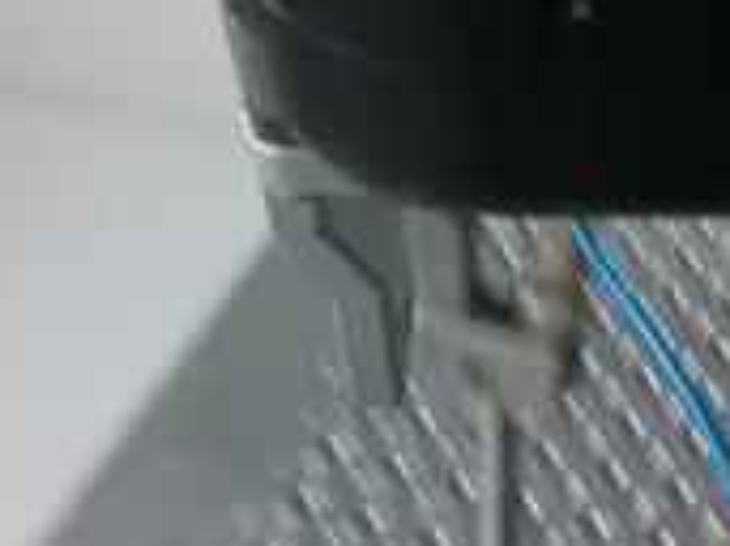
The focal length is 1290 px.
Distance of the thin post at pixel (501, 501) from the lens? Round it.
=> Around 0.3 m.
please estimate depth for pixel (633, 326)
Round it.
=> Around 0.4 m.
How far does pixel (44, 304) lie from the point of view of this shot? Round it.
=> Around 1.5 m.
What's the camera depth reading for pixel (121, 74)? Round it.
=> Around 1.7 m.
Is the separation between pixel (138, 87) and the camera under 0.7 m?
=> Nope.
quick q: pixel (27, 356) farther from cam than pixel (100, 117)?
=> Nope.
Quick one: depth of pixel (429, 501)? Round it.
=> Around 0.4 m.
